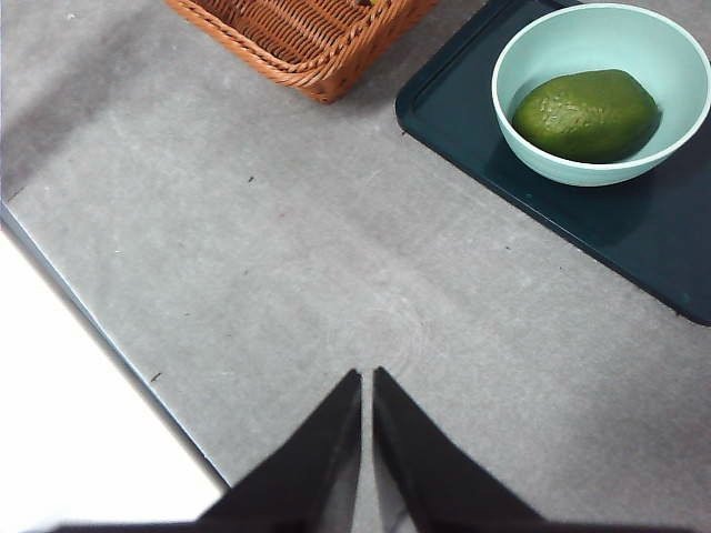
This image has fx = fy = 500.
Give me the depth of the surface at (577, 433). No need to be exact.

281mm.

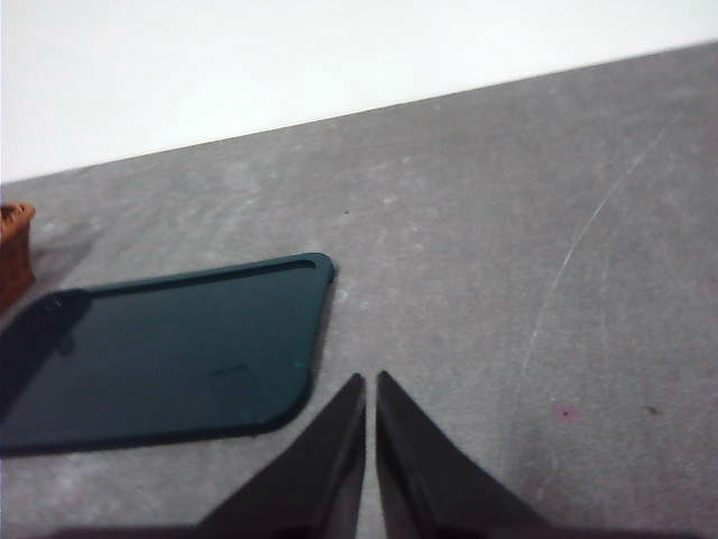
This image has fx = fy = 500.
Give me the depth of the surface at (97, 510). No need to be exact.

254mm.

